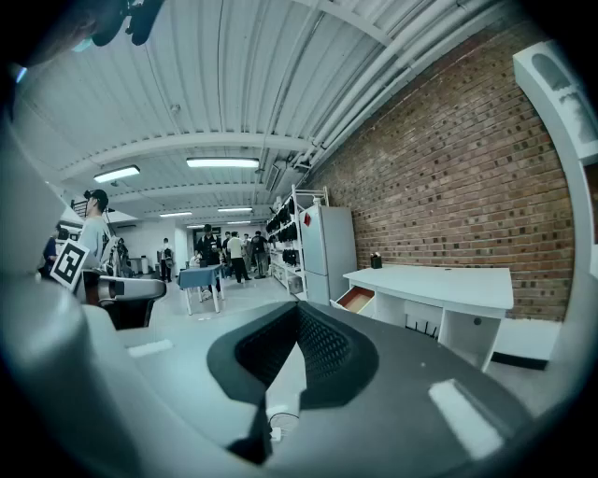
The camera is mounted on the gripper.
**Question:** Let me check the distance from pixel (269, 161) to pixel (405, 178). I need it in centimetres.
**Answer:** 276 cm

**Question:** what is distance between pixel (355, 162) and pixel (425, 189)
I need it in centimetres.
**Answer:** 106 cm

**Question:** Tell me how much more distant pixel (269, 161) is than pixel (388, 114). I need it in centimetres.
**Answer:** 185 cm

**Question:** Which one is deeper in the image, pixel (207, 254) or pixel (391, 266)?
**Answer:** Pixel (207, 254)

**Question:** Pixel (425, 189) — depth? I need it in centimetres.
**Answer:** 100 cm

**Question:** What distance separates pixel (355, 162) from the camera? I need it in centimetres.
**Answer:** 179 cm

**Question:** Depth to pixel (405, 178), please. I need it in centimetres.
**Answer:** 116 cm

